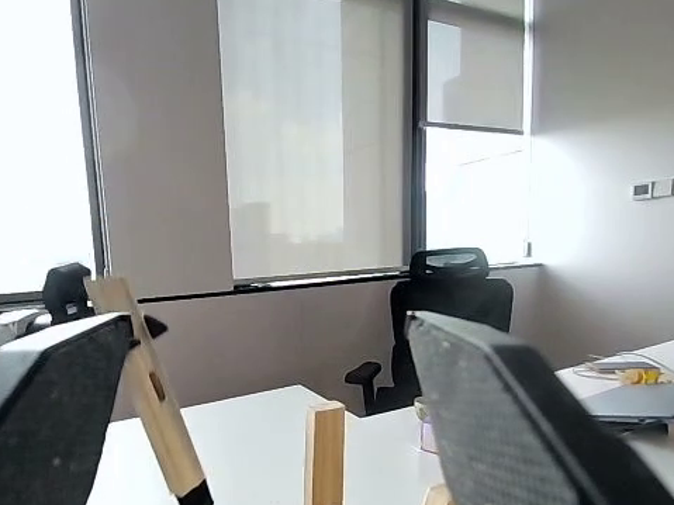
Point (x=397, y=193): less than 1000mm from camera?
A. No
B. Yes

A

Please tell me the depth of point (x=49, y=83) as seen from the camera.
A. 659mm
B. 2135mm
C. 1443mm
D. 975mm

C

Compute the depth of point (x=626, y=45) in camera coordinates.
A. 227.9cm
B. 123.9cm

A

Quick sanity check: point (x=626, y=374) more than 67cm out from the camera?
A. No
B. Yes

B

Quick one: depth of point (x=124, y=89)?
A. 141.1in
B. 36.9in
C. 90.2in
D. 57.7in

D

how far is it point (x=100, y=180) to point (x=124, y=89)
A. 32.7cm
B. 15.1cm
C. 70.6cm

A

